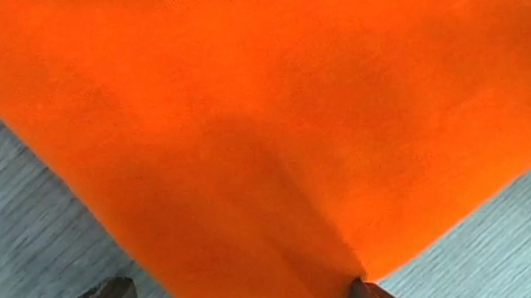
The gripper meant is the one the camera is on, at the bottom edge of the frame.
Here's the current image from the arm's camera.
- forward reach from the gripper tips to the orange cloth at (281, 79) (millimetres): 29
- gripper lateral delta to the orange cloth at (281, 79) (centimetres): 1.1 to the right
